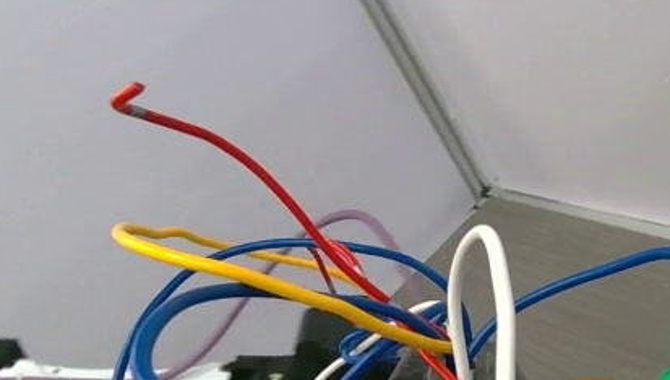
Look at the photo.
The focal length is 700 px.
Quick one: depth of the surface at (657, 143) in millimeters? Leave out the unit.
834
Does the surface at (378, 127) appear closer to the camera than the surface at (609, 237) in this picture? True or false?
false
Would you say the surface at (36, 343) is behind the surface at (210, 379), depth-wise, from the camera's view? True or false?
true
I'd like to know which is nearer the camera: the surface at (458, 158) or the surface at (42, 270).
surface at (42, 270)
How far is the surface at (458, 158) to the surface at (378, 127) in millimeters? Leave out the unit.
167
